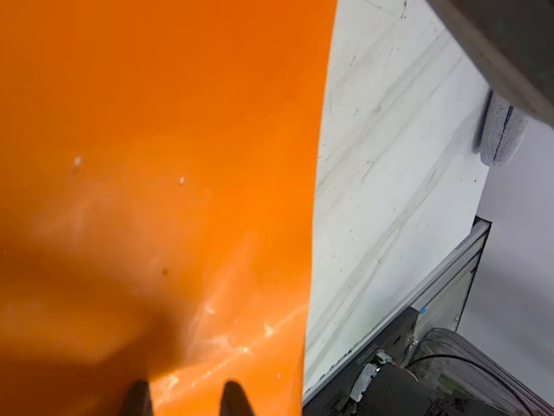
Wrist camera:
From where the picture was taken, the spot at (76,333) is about 3.2 inches away.
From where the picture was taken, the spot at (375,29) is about 10.5 inches away.
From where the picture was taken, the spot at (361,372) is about 18.1 inches away.
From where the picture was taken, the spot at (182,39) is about 2.6 inches away.
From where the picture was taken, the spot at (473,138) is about 19.3 inches away.
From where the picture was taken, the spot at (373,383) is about 18.2 inches away.
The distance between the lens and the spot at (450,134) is 16.9 inches.
